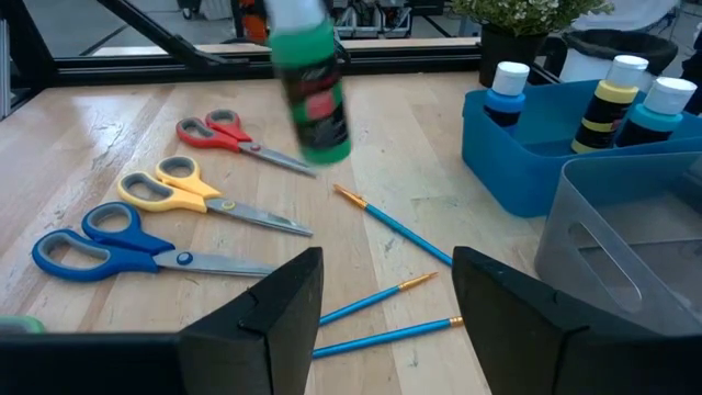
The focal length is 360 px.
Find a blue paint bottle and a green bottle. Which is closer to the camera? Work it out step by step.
Blue paint bottle: pixel (506, 98), depth: about 31.6 cm
Green bottle: pixel (301, 40), depth: about 16.6 cm
Depths: 16.6 < 31.6
Closer: green bottle
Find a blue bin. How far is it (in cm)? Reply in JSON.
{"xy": [518, 162], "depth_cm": 28.1}
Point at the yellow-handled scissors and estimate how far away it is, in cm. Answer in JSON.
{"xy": [187, 193], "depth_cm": 31.5}
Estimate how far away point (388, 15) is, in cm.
203.8
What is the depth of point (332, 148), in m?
0.206
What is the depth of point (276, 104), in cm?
47.7
